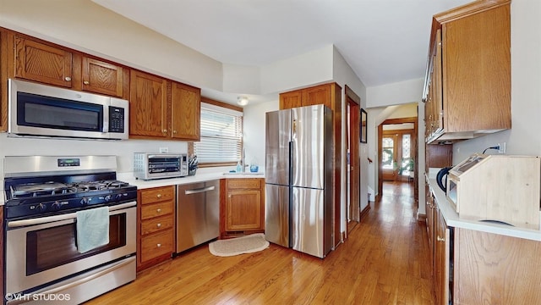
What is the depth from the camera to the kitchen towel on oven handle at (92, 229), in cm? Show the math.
Edges: (92, 208), (92, 250)
Real size parallel to the image plane ≈ 34.5 cm
Size in pixels = 250 - 208 = 42 px
Focal length ≈ 220 px
Distance from the camera = focal length * real size / size in pixels = 220 * 34.5 / 42 = 180.7 cm
